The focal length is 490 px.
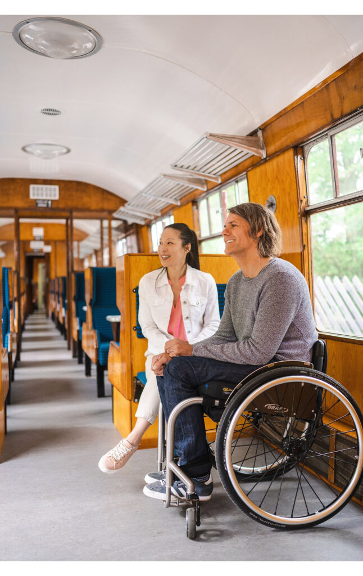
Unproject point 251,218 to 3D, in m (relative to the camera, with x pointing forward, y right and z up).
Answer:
(2.39, 0.34, 0.34)

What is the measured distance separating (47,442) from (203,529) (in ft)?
5.53

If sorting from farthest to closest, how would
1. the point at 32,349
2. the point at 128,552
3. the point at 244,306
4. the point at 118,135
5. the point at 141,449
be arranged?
the point at 32,349 > the point at 118,135 > the point at 141,449 > the point at 244,306 > the point at 128,552

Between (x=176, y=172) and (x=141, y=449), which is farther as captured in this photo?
(x=176, y=172)

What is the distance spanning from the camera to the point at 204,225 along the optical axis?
6.24 m

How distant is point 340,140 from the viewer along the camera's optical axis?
10.7 feet

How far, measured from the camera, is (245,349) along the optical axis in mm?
2117

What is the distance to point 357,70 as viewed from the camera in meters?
2.93

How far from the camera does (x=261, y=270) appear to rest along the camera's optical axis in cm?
230

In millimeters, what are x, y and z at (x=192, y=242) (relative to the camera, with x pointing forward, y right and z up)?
(3074, 68, 285)

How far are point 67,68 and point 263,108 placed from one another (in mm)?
1759

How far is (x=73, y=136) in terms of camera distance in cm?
646

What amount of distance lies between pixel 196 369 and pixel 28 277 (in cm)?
2185

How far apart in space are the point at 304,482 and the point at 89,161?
6.03 metres

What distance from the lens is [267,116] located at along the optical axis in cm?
407

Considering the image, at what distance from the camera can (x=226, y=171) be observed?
16.8 feet

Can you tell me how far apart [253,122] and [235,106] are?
21cm

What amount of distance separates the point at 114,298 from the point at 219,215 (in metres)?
1.58

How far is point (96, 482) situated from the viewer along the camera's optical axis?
9.01ft

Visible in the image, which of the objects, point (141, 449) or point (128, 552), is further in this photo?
point (141, 449)

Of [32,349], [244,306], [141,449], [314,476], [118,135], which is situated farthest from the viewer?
[32,349]

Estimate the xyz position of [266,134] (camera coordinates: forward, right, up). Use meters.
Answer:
(4.20, 0.72, 1.30)
